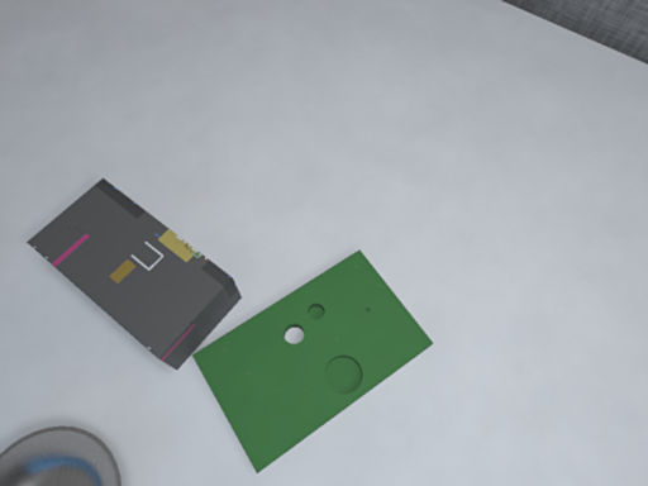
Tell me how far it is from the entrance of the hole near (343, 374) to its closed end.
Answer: 0.3 inches
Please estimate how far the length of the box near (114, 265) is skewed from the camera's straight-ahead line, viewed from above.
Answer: 54°
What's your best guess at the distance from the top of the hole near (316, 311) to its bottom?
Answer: 0.4 inches
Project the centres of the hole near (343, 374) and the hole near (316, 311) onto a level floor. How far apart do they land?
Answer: 2.2 inches
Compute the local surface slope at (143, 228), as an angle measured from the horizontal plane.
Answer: 0°
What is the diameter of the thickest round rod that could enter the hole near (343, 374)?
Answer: 1.2 inches
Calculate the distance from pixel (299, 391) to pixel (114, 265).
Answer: 6.8 inches
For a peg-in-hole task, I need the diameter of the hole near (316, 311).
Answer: 0.6 inches
